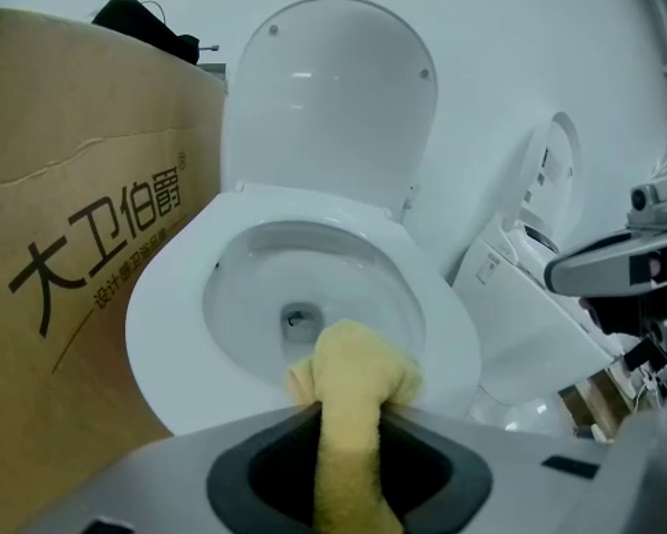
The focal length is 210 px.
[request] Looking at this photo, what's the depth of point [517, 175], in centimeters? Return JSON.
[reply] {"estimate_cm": 64.2}
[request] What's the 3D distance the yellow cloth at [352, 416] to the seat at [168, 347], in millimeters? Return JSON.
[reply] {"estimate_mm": 129}
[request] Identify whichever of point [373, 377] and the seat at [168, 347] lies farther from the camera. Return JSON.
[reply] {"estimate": "seat at [168, 347]"}
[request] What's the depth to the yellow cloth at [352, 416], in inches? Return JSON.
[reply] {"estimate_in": 2.9}
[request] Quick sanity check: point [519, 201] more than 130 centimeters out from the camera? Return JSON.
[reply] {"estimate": false}
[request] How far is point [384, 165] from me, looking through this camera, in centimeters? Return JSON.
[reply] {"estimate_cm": 38.2}
